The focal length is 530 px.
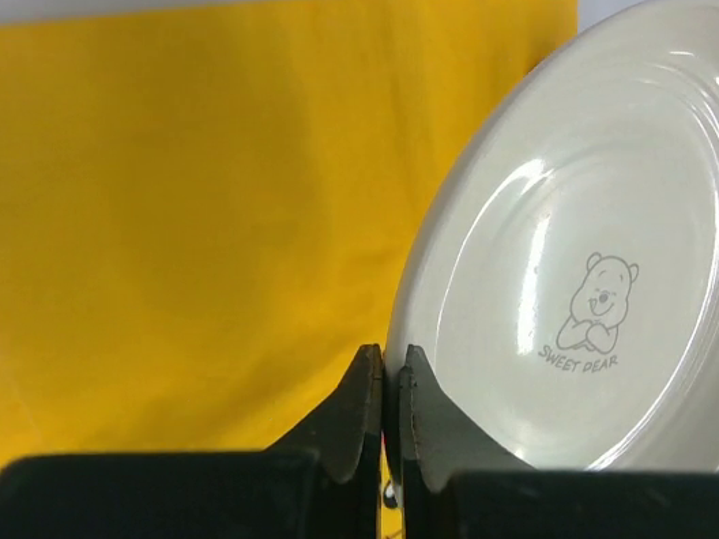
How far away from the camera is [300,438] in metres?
0.08

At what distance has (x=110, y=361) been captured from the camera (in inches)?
8.92

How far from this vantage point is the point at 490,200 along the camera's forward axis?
15.0 centimetres

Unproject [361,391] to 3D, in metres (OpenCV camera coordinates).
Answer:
(0.001, 0.025, 0.107)

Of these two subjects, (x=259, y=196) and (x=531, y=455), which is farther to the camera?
(x=259, y=196)

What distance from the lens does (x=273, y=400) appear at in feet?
0.94

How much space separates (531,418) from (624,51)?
0.12m

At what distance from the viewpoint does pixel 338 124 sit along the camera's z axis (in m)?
0.30

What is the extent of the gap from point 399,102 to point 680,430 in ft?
0.77

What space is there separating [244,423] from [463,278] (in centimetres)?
17.1

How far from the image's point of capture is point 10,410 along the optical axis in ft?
0.66

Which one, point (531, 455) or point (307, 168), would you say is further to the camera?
point (307, 168)

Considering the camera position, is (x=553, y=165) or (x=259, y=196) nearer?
(x=553, y=165)

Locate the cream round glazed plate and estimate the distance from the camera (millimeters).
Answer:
(599, 236), 177 millimeters

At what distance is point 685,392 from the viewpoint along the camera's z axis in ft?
0.72

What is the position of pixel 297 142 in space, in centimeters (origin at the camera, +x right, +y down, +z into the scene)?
(-3.1, -6.5, 27.9)

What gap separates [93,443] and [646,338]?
0.23m

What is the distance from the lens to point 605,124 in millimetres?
157
